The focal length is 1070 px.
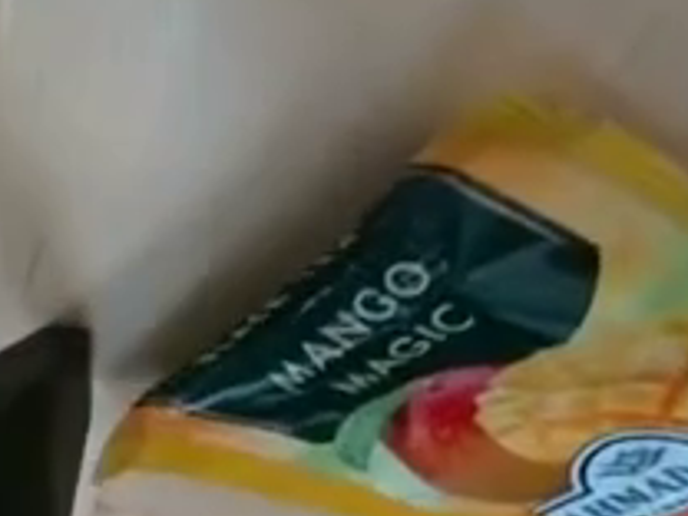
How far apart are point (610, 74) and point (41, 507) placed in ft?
0.210

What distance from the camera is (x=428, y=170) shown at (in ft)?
0.306

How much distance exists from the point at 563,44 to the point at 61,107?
0.142ft

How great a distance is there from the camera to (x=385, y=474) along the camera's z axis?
130 millimetres

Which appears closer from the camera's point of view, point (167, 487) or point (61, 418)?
point (61, 418)

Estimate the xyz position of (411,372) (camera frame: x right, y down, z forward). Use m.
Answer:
(0.007, 0.012, 0.113)

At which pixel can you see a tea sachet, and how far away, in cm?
[464, 382], 11.5 cm

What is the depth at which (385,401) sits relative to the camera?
4.62 inches

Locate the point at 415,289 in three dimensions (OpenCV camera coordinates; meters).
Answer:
(0.007, 0.003, 0.103)

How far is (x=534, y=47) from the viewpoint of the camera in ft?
0.299

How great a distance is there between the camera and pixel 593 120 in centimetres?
9.5

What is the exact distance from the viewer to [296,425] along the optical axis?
0.120m

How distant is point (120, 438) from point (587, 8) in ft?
0.226

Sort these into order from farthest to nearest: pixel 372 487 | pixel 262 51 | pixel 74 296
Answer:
1. pixel 372 487
2. pixel 74 296
3. pixel 262 51

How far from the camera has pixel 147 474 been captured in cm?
13.3

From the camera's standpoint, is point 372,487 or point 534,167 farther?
point 372,487

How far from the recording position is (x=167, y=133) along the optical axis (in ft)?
0.307
